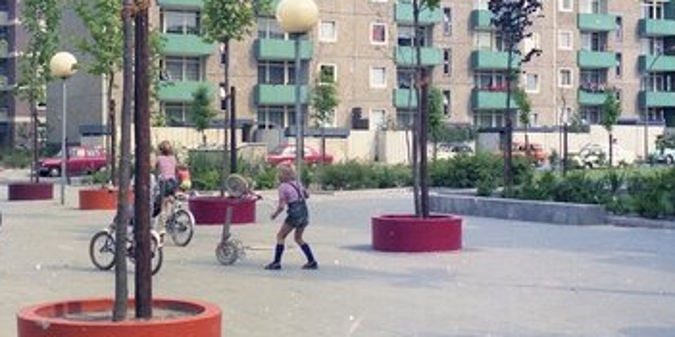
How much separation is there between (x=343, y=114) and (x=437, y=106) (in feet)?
24.0

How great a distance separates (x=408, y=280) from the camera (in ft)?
40.4

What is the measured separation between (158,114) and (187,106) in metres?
8.90

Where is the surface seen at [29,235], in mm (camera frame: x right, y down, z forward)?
(-5160, 1126, 18336)

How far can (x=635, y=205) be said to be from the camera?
830 inches

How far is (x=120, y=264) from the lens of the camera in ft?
22.7

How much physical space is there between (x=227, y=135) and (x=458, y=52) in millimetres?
55610

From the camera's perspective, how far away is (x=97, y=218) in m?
22.6

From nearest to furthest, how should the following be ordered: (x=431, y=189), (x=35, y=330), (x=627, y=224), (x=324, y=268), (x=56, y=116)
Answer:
(x=35, y=330) → (x=324, y=268) → (x=627, y=224) → (x=431, y=189) → (x=56, y=116)

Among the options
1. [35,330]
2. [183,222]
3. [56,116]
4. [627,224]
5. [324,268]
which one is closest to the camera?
[35,330]

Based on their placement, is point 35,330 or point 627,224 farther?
point 627,224

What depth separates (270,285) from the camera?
11872 mm

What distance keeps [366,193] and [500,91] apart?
44.6 meters

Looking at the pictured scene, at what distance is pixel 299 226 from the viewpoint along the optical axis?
43.7 feet

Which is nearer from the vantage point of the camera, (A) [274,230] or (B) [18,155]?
(A) [274,230]

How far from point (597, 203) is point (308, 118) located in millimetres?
47184

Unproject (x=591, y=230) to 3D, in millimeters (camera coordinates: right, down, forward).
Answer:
(4554, 1101, 19643)

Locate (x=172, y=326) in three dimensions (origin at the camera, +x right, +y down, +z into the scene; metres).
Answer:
(-0.97, 0.93, 6.45)

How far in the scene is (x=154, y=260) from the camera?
12.8 metres

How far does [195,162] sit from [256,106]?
32.0 metres

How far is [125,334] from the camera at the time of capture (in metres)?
6.33

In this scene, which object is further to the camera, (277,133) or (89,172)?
(277,133)

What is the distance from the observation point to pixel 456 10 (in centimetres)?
7679
